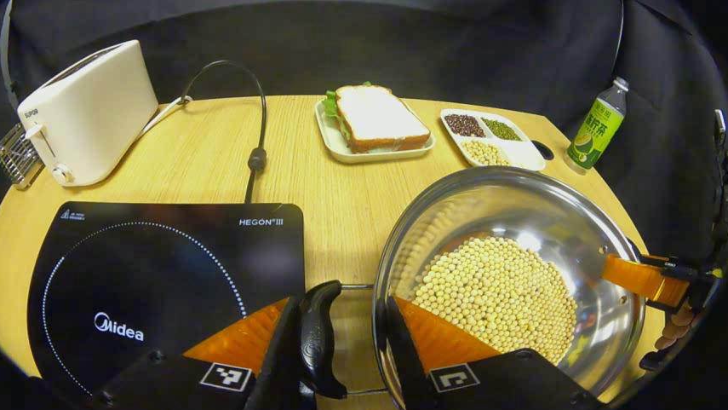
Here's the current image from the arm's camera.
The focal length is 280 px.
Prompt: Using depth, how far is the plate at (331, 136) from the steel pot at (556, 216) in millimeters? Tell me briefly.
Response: About 296 millimeters, straight-line.

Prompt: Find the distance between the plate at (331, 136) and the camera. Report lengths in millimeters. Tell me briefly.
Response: Looks like 348 millimeters.

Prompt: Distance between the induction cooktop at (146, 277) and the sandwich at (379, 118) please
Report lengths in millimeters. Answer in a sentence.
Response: My estimate is 321 millimeters.

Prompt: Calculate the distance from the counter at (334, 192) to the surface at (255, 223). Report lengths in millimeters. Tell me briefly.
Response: Roughly 121 millimeters.

